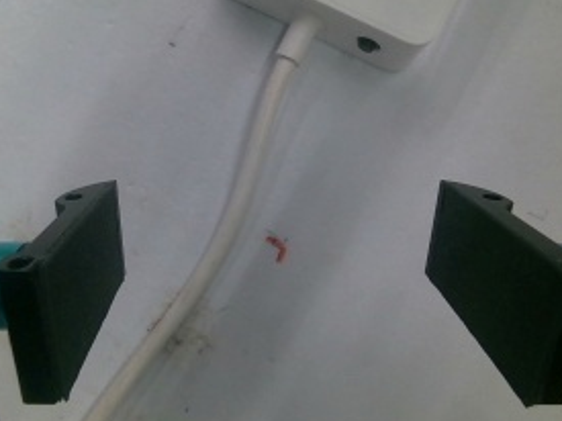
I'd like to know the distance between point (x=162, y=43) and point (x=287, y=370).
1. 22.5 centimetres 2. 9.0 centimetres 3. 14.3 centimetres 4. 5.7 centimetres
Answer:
3
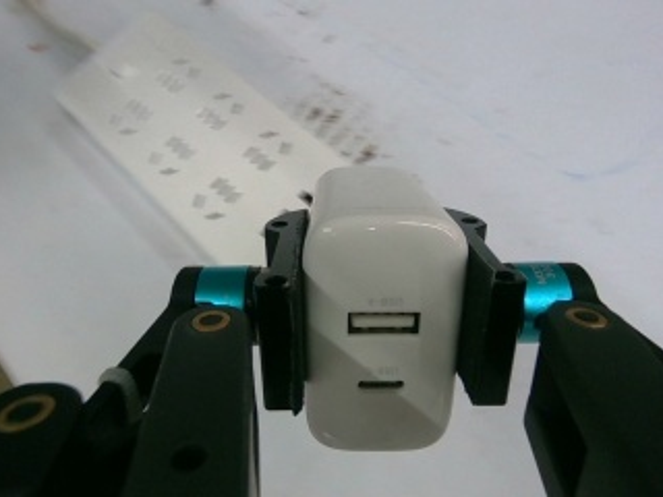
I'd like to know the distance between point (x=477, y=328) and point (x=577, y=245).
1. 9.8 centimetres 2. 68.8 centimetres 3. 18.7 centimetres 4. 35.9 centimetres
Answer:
3
